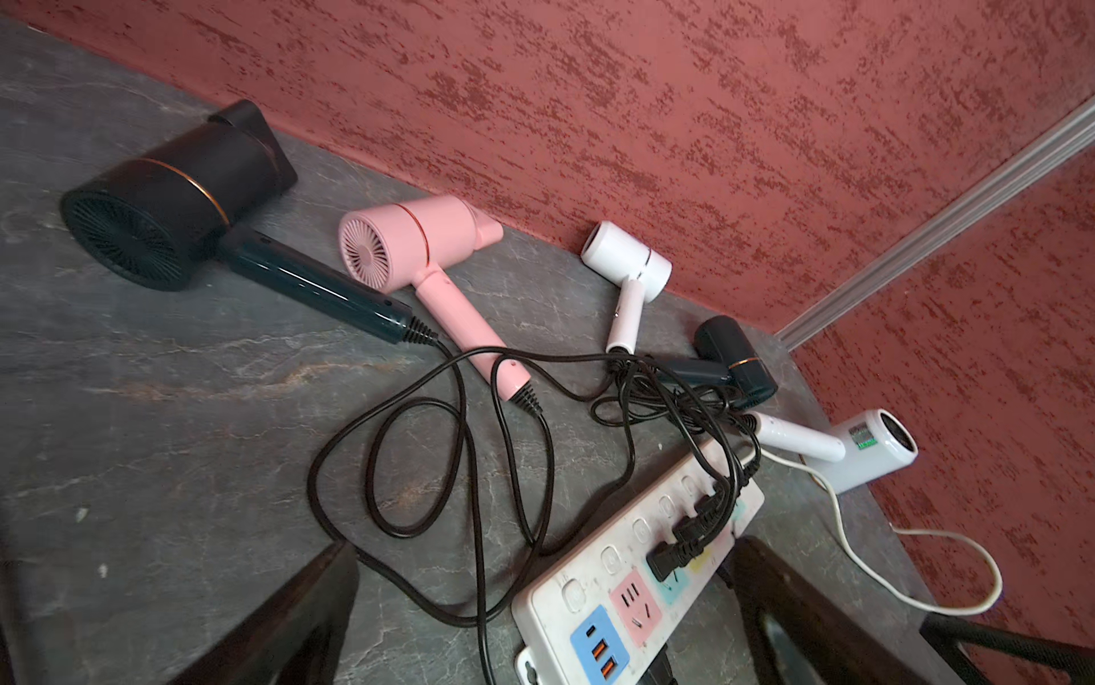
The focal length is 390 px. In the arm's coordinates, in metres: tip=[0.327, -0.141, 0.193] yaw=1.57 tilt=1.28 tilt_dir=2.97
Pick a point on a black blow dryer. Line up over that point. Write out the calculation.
Black blow dryer: pixel (154, 215)
Spot straight below the gripper: (379, 656)
Error right in the image ≈ -0.193 m
Error up in the image ≈ 0.177 m
Image right, in the arm's axes = (cos(yaw), sin(yaw)) = (cos(1.57), sin(1.57)) = (0.001, 1.000)
Image up, in the arm's axes = (-sin(yaw), cos(yaw)) = (-1.000, 0.001)
Move = error right × image right + error up × image up = -0.193 × (0.001, 1.000) + 0.177 × (-1.000, 0.001) = (-0.177, -0.193) m
Goal = tip + move = (0.327, -0.141) + (-0.177, -0.193) = (0.150, -0.334) m
Distance to move = √((-0.177)² + (-0.193)²) = 0.262 m
Lined up before moving (within 0.02 m)? 0.262 ≥ 0.02, so no
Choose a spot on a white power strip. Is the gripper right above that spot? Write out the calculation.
White power strip: pixel (599, 617)
Spot straight below the gripper: (379, 656)
Error right in the image ≈ 0.128 m
Error up in the image ≈ 0.023 m
Image right, in the arm's axes = (cos(yaw), sin(yaw)) = (cos(1.57), sin(1.57)) = (0.001, 1.000)
Image up, in the arm's axes = (-sin(yaw), cos(yaw)) = (-1.000, 0.001)
Move = error right × image right + error up × image up = 0.128 × (0.001, 1.000) + 0.023 × (-1.000, 0.001) = (-0.023, 0.128) m
Goal = tip + move = (0.327, -0.141) + (-0.023, 0.128) = (0.304, -0.013) m
Distance to move = √((-0.023)² + 0.128²) = 0.130 m
Lined up (within 0.02 m)? 0.130 ≥ 0.02, so no
